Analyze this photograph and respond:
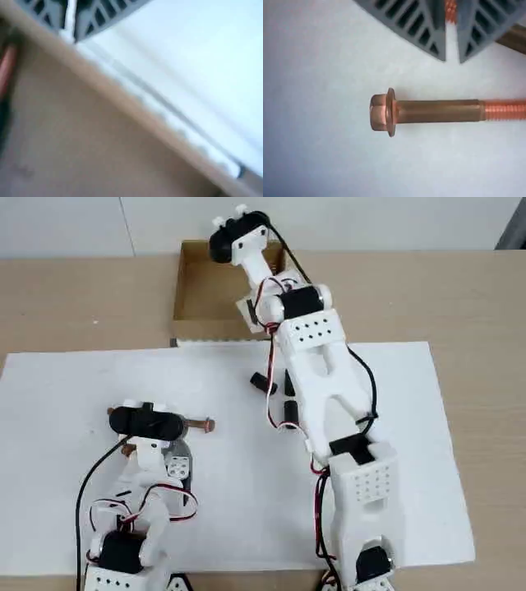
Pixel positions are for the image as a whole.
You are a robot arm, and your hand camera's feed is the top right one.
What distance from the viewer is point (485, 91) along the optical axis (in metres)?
0.195

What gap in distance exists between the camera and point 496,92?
7.67 inches

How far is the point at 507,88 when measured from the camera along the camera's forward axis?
7.74 inches
